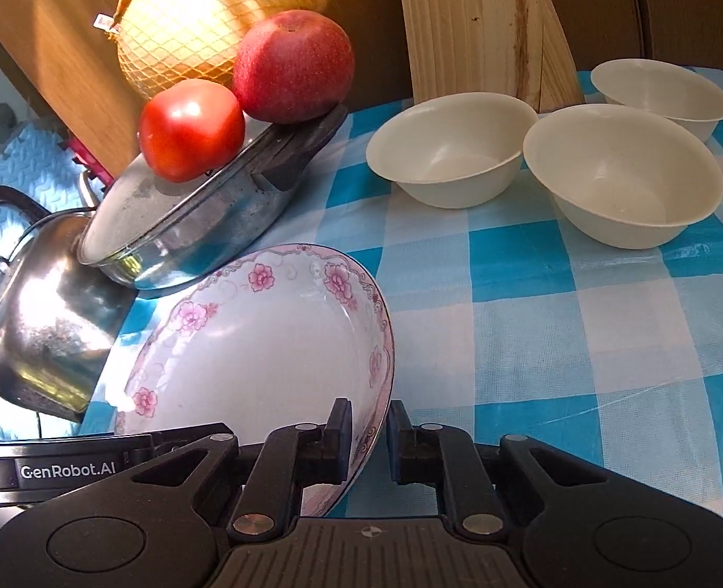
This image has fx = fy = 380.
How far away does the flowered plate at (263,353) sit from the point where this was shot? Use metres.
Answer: 0.205 metres
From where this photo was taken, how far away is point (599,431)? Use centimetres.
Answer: 13.4 centimetres
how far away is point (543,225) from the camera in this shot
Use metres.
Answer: 0.214 metres
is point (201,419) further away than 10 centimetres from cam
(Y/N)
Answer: Y
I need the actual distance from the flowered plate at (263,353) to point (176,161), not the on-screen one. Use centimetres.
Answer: 12.8 centimetres
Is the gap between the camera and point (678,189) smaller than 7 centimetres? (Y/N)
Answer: N
